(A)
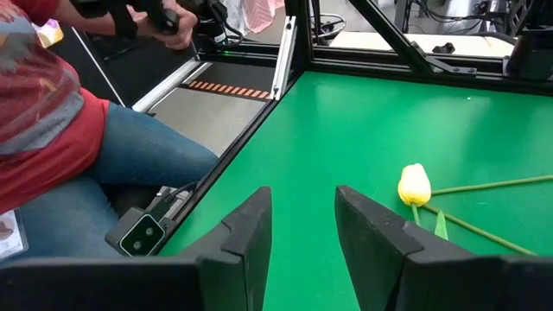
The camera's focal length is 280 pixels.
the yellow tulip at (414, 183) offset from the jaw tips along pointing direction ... 16.7 centimeters.
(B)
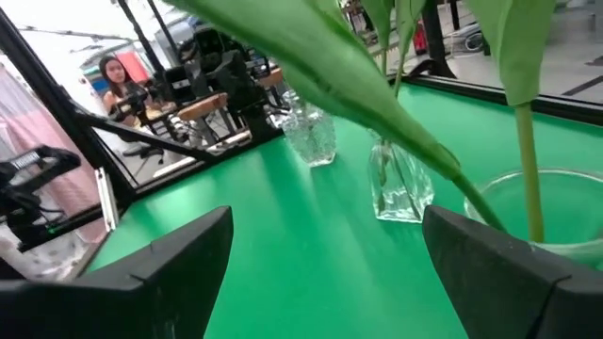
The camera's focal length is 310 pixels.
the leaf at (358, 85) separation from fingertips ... 5.4 centimeters.
